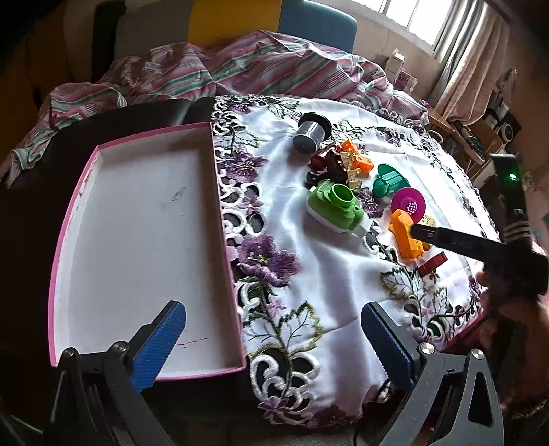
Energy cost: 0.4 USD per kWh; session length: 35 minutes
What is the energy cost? 0.4 USD per kWh
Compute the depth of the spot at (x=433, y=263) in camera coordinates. 0.214 m.
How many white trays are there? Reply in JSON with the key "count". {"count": 1}
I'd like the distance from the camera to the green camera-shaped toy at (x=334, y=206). 0.215 m.
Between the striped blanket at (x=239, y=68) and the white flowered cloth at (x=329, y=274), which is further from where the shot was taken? The striped blanket.
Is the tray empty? Yes, it's empty.
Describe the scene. An empty white tray with a pink rim sits beside a white cloth with purple flowers, on which small colorful objects are gathered. A striped blanket lies behind them, and dark gripper fingers show at the bottom edge. At the right, a person's hand holds another dark gripper near the objects.
